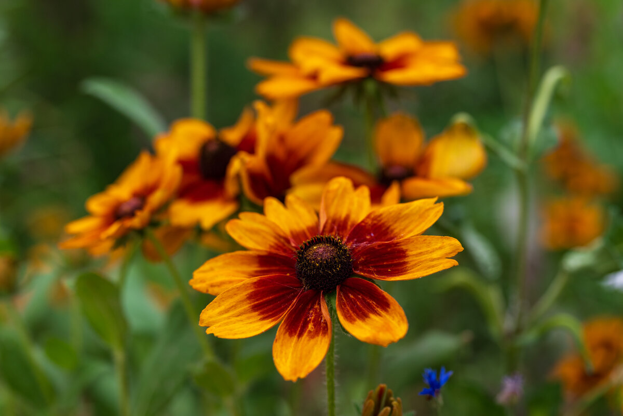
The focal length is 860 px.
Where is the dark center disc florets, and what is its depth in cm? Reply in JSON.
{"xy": [323, 263], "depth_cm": 25.7}
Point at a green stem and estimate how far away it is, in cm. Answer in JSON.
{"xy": [181, 294], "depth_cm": 31.2}
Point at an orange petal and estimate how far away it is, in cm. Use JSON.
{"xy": [405, 258], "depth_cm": 25.7}
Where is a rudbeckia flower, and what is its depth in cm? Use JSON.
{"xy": [321, 271], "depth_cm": 25.6}
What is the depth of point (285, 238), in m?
0.28
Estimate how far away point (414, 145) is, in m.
0.35
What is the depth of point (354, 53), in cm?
36.5
